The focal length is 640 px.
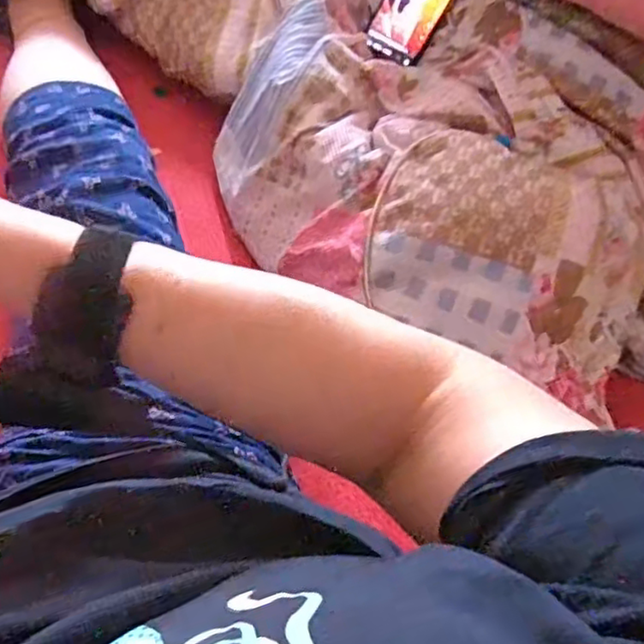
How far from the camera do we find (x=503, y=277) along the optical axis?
520 mm

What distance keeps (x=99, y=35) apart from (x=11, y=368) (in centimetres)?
64.7

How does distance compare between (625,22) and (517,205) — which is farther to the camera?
(625,22)

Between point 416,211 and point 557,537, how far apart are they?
37.2cm

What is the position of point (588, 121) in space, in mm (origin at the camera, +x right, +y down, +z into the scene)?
(233, -176, 597)

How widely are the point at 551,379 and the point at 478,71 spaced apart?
1.040 feet

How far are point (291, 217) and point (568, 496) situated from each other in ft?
1.407

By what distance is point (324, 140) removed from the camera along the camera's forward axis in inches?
22.75

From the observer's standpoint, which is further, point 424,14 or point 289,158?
point 424,14

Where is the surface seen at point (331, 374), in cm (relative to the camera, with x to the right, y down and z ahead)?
(0.4, 2.2, 27.3)

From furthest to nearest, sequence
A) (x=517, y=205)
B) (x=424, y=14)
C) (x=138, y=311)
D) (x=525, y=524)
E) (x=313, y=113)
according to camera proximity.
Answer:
(x=424, y=14)
(x=313, y=113)
(x=517, y=205)
(x=138, y=311)
(x=525, y=524)

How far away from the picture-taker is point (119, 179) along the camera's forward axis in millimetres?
526

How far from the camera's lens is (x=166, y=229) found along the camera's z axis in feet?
1.758

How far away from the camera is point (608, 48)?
0.631 metres

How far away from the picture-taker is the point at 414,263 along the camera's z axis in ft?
1.760

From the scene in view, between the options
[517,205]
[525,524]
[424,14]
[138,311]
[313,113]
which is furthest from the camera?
[424,14]

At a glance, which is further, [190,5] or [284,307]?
[190,5]

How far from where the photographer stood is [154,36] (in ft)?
2.403

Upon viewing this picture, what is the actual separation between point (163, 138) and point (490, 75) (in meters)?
0.352

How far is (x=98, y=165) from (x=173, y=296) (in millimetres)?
318

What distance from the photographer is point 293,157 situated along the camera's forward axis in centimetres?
59.7

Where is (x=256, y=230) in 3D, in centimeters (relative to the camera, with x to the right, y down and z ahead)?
(-6.4, -8.7, 62.1)

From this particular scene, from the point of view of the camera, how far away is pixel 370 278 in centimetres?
54.9
